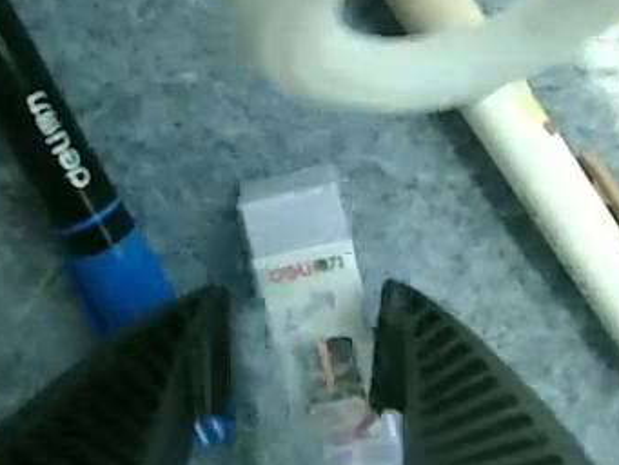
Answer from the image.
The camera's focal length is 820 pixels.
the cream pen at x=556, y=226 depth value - 13.2cm
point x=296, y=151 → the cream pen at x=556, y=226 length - 4.3cm
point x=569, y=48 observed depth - 13.1cm
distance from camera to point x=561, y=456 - 9.4cm
